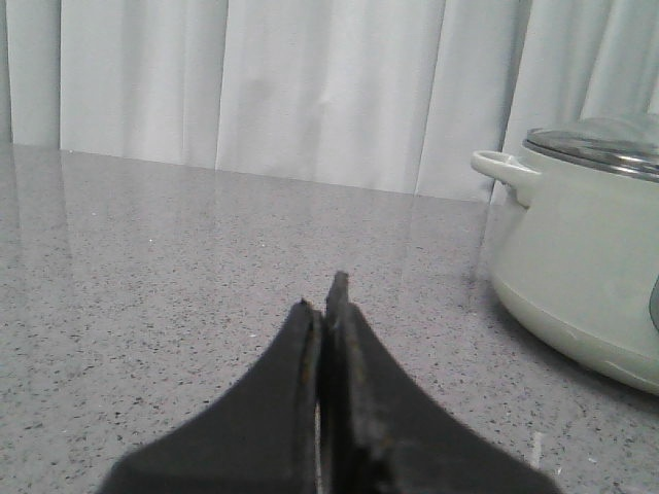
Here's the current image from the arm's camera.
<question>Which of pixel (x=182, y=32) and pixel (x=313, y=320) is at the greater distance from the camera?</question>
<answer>pixel (x=182, y=32)</answer>
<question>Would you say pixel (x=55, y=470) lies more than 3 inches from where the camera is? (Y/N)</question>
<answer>Y</answer>
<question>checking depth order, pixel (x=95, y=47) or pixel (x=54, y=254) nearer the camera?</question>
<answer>pixel (x=54, y=254)</answer>
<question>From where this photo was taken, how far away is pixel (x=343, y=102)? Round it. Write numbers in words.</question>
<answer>thirty inches</answer>
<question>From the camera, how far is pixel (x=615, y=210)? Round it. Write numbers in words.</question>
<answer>eleven inches</answer>
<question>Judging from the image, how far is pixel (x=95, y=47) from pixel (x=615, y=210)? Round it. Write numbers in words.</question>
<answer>twenty-nine inches</answer>
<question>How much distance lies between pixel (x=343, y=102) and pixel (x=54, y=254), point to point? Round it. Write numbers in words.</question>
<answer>nineteen inches</answer>
